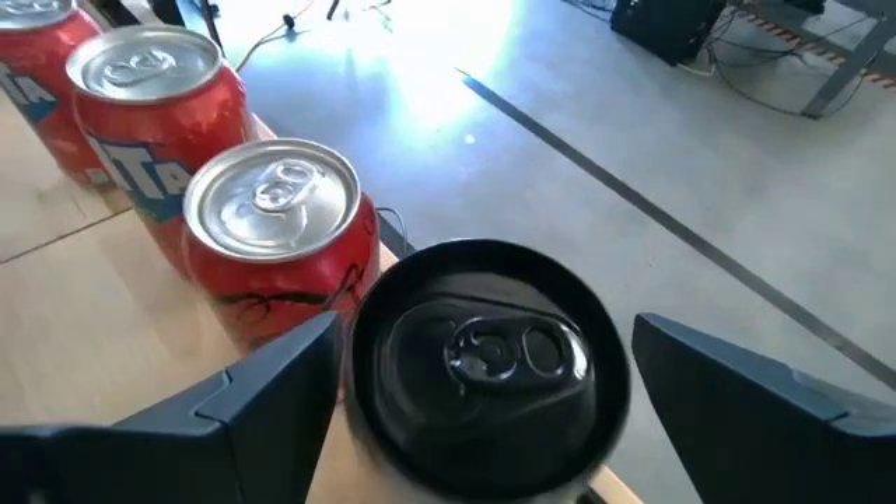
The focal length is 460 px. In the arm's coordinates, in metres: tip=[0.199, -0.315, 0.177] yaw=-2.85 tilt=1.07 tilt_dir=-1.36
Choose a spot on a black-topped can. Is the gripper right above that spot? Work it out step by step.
Black-topped can: pixel (483, 356)
Going straight down, the gripper lands at: (500, 330)
Gap right in the picture ~ -0.008 m
Gap up in the picture ~ -0.015 m
Picture right, in the arm's axes = (cos(yaw), sin(yaw)) = (cos(-2.85), sin(-2.85)) = (-0.958, -0.287)
Picture up, in the arm's axes = (-sin(yaw), cos(yaw)) = (0.287, -0.958)
Move = gap right * picture right + gap up * picture up = -0.008 * (-0.958, -0.287) + (-0.015) * (0.287, -0.958) = (0.003, 0.017) m
Goal = tip + move = (0.199, -0.315) + (0.003, 0.017) = (0.202, -0.298) m
Length of the move = sqrt(0.003**2 + 0.017**2) = 0.017 m
Lined up (within 0.02 m)? 0.017 < 0.02, so yes
